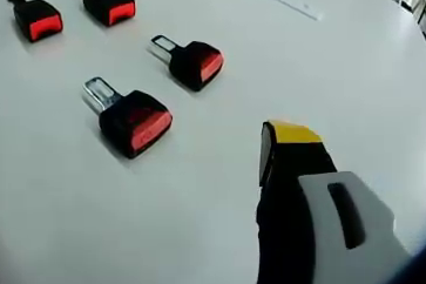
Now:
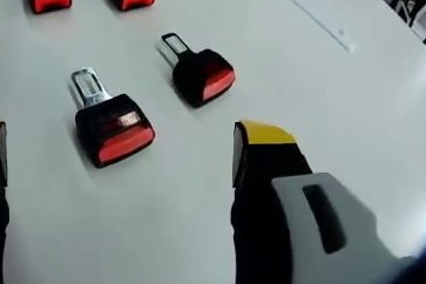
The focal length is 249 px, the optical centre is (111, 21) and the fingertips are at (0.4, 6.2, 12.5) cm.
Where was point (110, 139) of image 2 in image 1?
[137, 129]
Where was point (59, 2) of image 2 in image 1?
[51, 28]
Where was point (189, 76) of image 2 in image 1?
[184, 67]
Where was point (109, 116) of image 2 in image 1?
[130, 110]
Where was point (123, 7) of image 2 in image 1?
[110, 22]
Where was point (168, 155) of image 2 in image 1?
[186, 133]
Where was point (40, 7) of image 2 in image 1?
[35, 35]
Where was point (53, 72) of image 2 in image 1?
[62, 87]
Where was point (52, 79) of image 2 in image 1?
[62, 93]
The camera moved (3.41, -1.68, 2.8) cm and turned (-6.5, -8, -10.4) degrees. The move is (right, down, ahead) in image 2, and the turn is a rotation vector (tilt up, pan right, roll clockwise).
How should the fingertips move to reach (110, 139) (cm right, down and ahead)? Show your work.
Match in image 1: (137, 129)
Lens distortion: large, but it has little effect on this depth
With the camera's turn undone = (137, 129) rotated by (6.5, 8, 10.4) degrees = (154, 105)
Parallax in x = 154 − 110 = 44 px
Pixels from centre = 154 − 111 = 43 px
Depth = (focal length × move right − pixels from centre × move ahead) ÷ parallax = (249 × 3.41 − 43 × 2.8) ÷ 44 = (849.09 − 120.4) ÷ 44 = 728.69 ÷ 44 = 16.6 cm
Right of the camera ≈ -0.1 cm
Down from the camera ≈ 8.6 cm
Offset = (right, down, depth) − fingertips = (-0.1, 8.6, 16.6) − (0.4, 6.2, 12.5) = (-0.5, 2.4, 4.1) cm
Is that point where the fingertips would close? no
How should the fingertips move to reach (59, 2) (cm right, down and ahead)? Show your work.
Match in image 1: (51, 28)
Lens distortion: small
With the camera's turn undone = (51, 28) rotated by (6.5, 8, 10.4) degrees = (89, -8)
Parallax in x = 89 − 59 = 30 px
Pixels from centre = 89 − 111 = -22 px
Depth = (focal length × move right − pixels from centre × move ahead) ÷ parallax = (249 × 3.41 − (-22) × 2.8) ÷ 30 = (849.09 − (-61.6)) ÷ 30 = 910.69 ÷ 30 = 30.4 cm
Right of the camera ≈ -6.5 cm
Down from the camera ≈ -2.3 cm
Offset = (right, down, depth) − fingertips = (-6.5, -2.3, 30.4) − (0.4, 6.2, 12.5) = (-6.9, -8.5, 17.9) cm
Is that point where the fingertips would close? no
